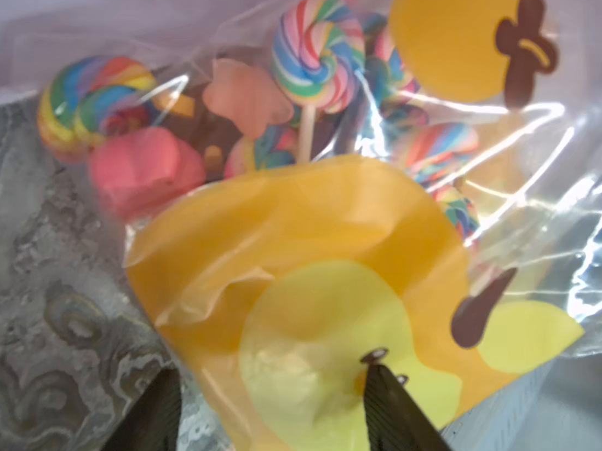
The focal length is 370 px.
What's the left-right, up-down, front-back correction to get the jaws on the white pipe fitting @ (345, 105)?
white pipe fitting not found
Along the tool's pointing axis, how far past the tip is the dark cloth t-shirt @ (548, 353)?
no dark cloth t-shirt visible
